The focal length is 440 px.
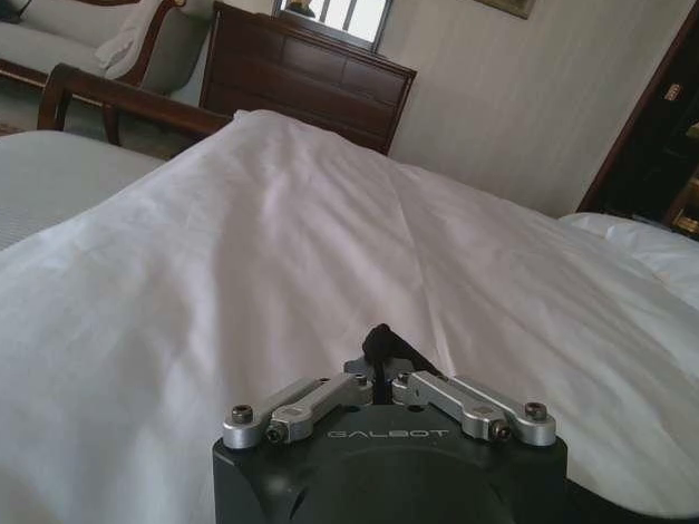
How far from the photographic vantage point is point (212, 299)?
355 millimetres

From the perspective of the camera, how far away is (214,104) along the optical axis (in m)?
2.58

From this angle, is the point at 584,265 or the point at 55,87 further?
the point at 55,87

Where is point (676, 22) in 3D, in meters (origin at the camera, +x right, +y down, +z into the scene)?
(2.103, -1.540, 2.823)

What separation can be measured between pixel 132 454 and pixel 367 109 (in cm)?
258.3

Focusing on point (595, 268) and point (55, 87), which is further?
point (55, 87)

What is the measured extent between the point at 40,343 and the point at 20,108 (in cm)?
281.2

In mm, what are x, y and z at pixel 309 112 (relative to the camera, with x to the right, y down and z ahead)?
(-236, -885, 2599)

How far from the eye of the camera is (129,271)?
0.36 metres

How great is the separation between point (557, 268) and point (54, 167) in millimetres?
994

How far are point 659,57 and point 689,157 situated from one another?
2.290ft

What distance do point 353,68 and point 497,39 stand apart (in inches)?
42.06

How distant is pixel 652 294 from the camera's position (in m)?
0.79

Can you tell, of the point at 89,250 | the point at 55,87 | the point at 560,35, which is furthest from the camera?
the point at 560,35

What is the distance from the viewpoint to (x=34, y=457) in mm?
201

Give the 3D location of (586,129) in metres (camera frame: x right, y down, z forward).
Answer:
(1.681, -0.936, 3.095)

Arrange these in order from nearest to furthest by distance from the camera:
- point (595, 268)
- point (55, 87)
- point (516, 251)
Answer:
point (516, 251), point (595, 268), point (55, 87)

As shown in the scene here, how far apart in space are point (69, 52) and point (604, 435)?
291.0cm

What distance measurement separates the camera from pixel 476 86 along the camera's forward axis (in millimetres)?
2981

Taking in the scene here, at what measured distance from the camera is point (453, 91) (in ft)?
9.83

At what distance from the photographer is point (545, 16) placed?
281.3 centimetres

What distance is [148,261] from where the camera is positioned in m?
0.38

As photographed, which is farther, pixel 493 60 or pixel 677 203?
pixel 493 60
